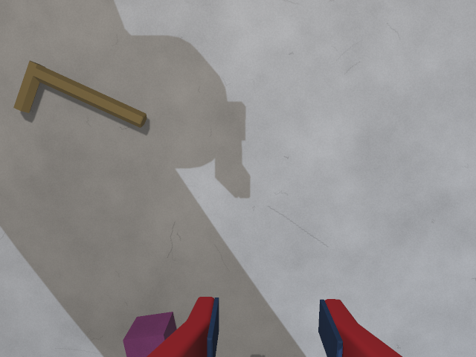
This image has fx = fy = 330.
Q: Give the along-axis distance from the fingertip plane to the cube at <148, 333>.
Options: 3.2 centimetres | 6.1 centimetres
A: 6.1 centimetres
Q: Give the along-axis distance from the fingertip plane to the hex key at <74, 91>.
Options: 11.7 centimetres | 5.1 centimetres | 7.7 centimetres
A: 7.7 centimetres
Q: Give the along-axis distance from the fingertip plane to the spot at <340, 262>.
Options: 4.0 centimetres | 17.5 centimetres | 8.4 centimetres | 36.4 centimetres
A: 8.4 centimetres
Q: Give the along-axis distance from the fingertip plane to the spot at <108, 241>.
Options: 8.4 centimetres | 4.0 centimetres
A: 8.4 centimetres
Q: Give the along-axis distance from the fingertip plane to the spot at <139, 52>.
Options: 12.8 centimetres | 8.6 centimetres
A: 8.6 centimetres
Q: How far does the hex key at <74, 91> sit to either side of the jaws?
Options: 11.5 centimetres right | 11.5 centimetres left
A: 11.5 centimetres left
